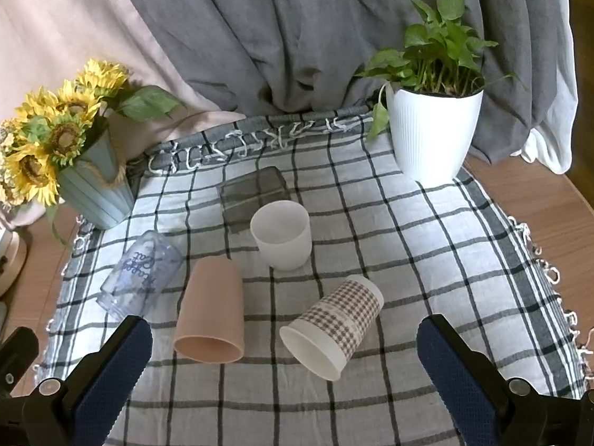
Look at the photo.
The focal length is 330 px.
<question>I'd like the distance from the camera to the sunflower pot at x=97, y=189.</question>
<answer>Approximately 46.3 cm.</answer>
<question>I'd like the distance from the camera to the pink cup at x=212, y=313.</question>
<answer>Approximately 30.6 cm.</answer>
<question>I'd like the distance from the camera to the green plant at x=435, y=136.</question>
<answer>Approximately 38.1 cm.</answer>
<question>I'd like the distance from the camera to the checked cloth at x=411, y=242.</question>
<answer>Approximately 39.1 cm.</answer>
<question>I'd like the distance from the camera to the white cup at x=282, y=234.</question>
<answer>Approximately 37.2 cm.</answer>
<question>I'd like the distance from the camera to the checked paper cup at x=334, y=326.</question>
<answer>Approximately 27.4 cm.</answer>
